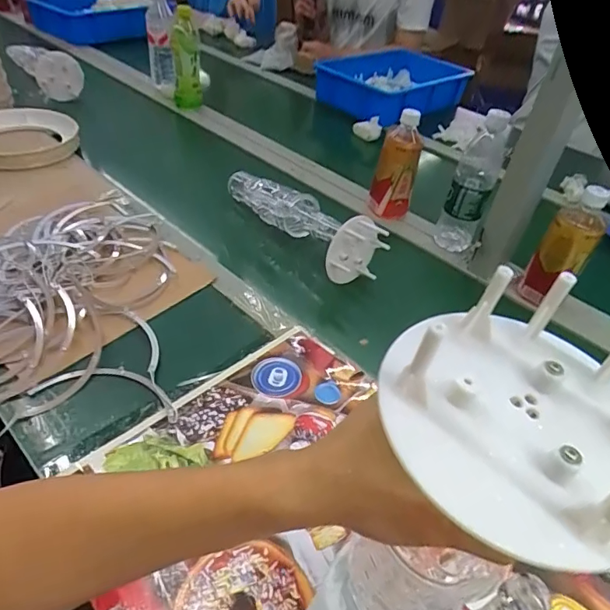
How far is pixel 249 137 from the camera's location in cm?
93.4

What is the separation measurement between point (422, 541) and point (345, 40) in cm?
187.9

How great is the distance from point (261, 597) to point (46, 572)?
208 mm

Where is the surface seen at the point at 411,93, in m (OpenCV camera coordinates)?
(0.275, -0.546, 1.227)

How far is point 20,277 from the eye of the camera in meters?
0.59

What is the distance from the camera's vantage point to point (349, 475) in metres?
0.21

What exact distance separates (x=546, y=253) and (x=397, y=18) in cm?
126.3

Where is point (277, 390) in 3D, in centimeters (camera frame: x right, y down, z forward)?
(-3.3, 10.2, 56.5)

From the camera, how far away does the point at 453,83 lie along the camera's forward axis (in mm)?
1301

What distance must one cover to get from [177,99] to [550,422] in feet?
4.32

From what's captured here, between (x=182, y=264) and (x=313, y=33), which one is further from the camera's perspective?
(x=313, y=33)

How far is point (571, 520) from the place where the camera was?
149mm

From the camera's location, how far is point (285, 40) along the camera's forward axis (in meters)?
1.54

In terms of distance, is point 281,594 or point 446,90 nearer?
point 281,594

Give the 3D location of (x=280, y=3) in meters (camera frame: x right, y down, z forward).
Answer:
(-0.119, -1.465, 2.306)

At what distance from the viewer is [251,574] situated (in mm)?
405

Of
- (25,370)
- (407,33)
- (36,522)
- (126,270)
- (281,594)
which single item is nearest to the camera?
(36,522)

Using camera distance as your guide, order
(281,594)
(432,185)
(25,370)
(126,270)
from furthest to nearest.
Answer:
1. (432,185)
2. (126,270)
3. (25,370)
4. (281,594)

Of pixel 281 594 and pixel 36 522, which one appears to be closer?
pixel 36 522

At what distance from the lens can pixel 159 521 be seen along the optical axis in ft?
0.76

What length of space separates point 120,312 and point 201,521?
43.6 cm

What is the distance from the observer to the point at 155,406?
1.717 ft

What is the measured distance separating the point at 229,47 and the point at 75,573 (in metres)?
2.04
